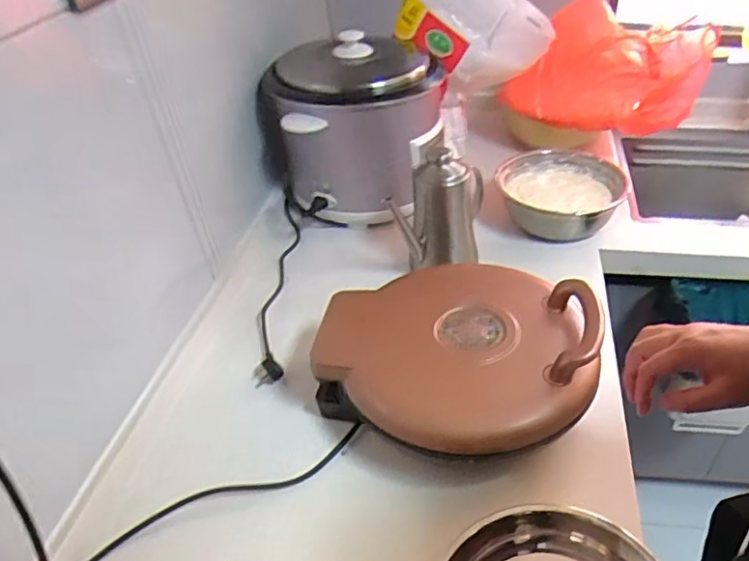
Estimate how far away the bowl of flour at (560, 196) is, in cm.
106.3
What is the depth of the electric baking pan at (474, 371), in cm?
72.6
